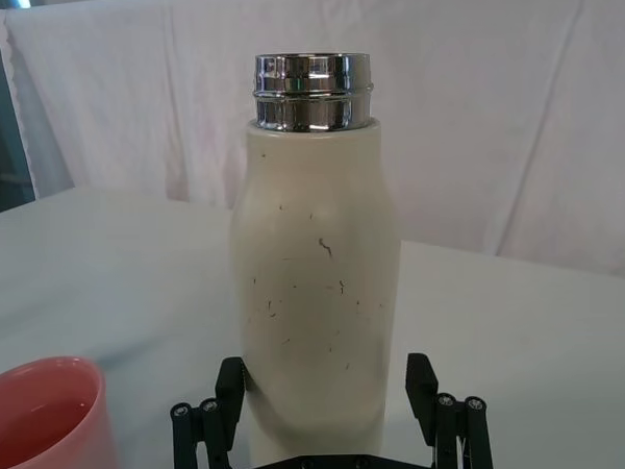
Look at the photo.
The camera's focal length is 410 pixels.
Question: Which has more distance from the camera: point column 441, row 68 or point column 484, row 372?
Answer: point column 441, row 68

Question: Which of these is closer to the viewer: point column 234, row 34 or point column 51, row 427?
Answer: point column 51, row 427

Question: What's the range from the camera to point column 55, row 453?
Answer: around 16.5 cm

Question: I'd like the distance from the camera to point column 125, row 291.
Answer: around 42.8 cm

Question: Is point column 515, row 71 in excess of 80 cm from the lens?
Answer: no

